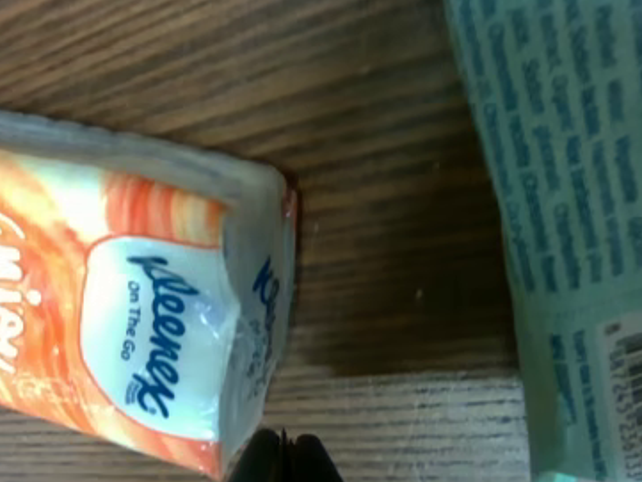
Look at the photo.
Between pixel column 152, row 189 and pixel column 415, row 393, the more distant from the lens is pixel column 415, row 393.
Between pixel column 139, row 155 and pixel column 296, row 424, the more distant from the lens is pixel column 296, row 424.
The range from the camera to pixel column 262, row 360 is 9.6 centimeters.
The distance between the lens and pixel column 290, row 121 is 9.6 centimeters.
